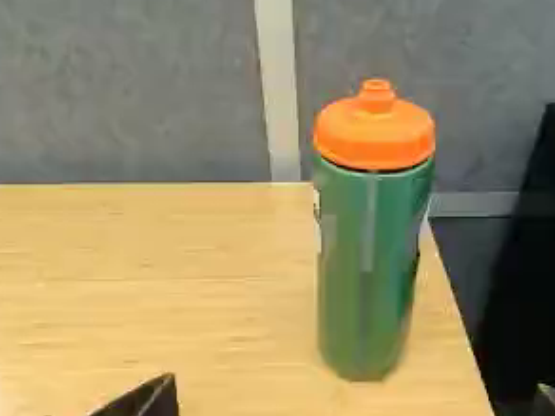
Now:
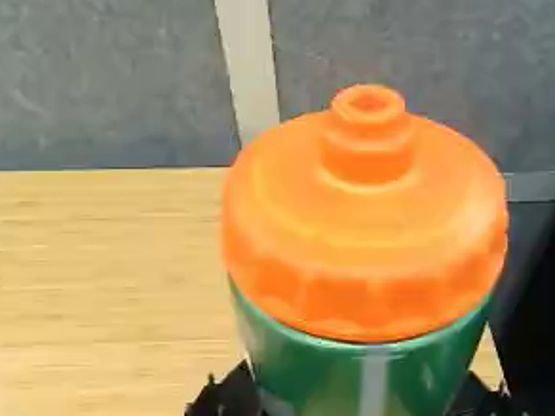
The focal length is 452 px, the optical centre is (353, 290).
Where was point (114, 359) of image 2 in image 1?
[189, 287]
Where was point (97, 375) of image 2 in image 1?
[178, 295]
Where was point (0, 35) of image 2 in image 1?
[114, 86]
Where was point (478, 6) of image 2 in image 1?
[435, 74]
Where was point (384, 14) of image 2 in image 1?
[373, 78]
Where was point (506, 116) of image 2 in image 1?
[461, 150]
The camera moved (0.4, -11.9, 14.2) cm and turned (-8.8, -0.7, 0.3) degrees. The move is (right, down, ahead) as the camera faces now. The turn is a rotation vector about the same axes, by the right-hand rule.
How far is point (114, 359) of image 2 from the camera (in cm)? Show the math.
Match in image 1: (189, 287)
Lens distortion: small
Without the rotation = (189, 287) rotated by (8.8, 0.7, -0.3) degrees = (193, 218)
Disparity in y = 218 - 359 = -141 px
Pixels from centre = 218 - 290 = -72 px
Depth = (focal length * move down - pixels from centre * move ahead) / disparity = (452 * (-11.9) - (-72) * 14.2) / (-141) = (-5378.8 - (-1022.4)) / (-141) = -4356.4 / (-141) = 30.9 cm
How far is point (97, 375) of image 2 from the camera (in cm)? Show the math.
Match in image 1: (178, 295)
Lens distortion: small
Without the rotation = (178, 295) rotated by (8.8, 0.7, -0.3) degrees = (182, 226)
Disparity in y = 226 - 375 = -149 px
Pixels from centre = 226 - 290 = -64 px
Depth = (focal length * move down - pixels from centre * move ahead) / disparity = (452 * (-11.9) - (-64) * 14.2) / (-149) = (-5378.8 - (-908.8)) / (-149) = -4470 / (-149) = 30.0 cm
